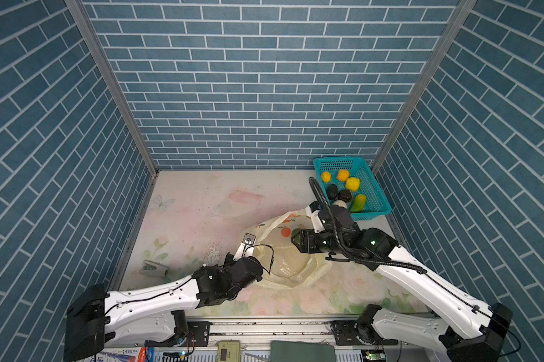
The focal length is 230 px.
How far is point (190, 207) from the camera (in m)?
1.090
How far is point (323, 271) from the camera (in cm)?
74.3
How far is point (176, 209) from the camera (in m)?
1.083
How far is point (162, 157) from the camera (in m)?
1.215
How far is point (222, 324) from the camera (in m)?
0.785
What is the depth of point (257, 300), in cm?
82.3
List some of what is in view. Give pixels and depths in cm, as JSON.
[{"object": "aluminium base rail", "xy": [254, 334], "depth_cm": 76.8}]
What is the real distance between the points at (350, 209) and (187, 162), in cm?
85.8
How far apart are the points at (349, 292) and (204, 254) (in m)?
0.574
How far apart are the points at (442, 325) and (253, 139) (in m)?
0.930
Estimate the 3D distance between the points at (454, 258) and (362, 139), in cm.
62.1
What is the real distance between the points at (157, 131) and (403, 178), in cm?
115.8
